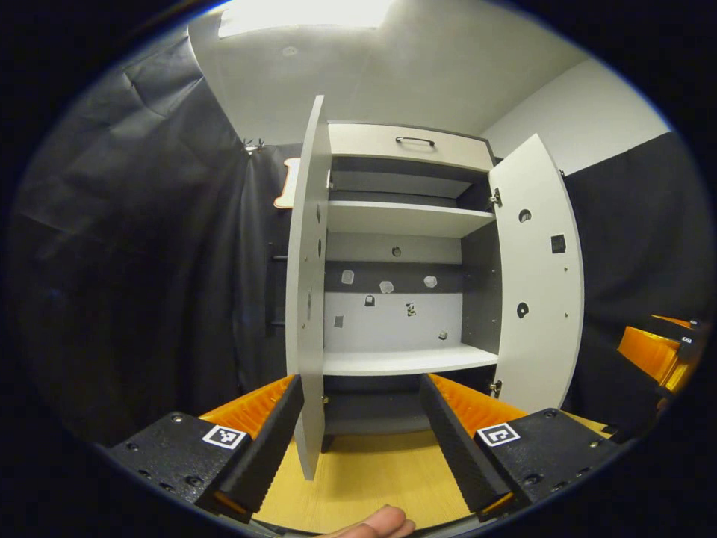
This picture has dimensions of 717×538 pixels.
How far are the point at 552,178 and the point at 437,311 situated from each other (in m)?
0.62

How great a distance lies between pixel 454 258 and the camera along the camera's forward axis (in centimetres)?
83.9

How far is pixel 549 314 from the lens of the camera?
0.40 m

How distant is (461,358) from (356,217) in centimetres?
53.0

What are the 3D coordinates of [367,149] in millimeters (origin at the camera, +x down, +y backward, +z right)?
(-369, -573, 22)

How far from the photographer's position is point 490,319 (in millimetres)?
603

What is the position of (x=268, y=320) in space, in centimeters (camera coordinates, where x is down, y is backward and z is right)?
(23.2, -89.0, -36.2)

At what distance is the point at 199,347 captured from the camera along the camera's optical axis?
0.68m

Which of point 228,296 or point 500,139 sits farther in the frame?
point 500,139

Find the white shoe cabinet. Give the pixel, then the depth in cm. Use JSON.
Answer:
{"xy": [405, 224], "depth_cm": 71.0}

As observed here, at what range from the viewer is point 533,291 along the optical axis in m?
0.45

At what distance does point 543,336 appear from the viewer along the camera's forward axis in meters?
0.40

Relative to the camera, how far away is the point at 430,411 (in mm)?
121

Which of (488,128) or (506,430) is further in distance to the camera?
(488,128)

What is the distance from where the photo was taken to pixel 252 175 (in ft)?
3.13

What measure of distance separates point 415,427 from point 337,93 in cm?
272.9

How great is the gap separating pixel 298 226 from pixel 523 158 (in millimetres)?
614

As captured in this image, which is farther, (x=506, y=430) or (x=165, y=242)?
(x=165, y=242)

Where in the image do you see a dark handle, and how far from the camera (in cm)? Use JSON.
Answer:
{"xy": [414, 142], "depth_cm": 58.5}
